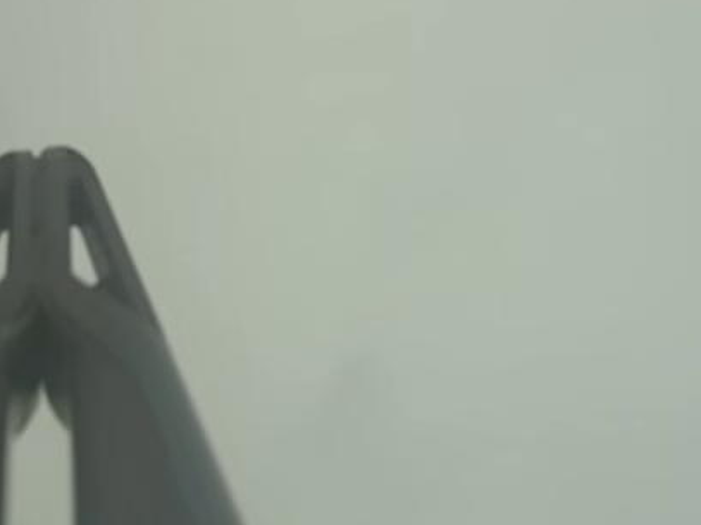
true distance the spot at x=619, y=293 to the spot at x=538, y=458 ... 10.2in.
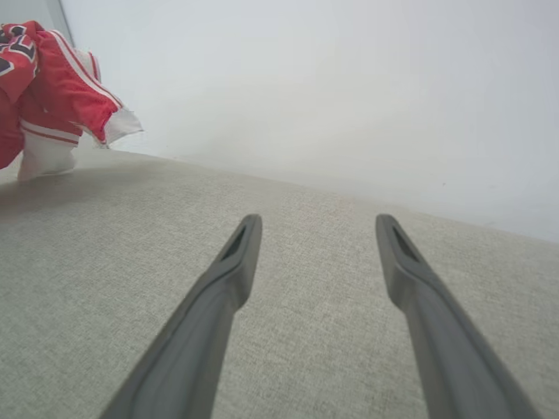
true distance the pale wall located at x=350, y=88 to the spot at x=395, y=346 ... 16.6in.
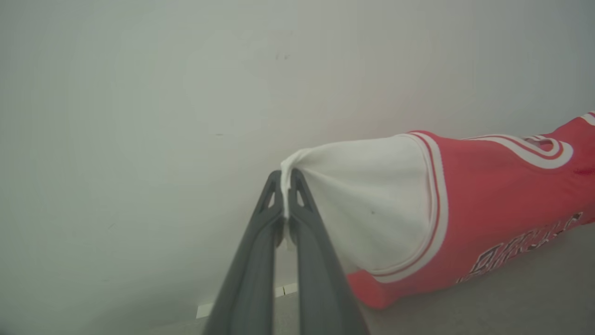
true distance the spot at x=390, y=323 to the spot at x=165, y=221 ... 13.6in.
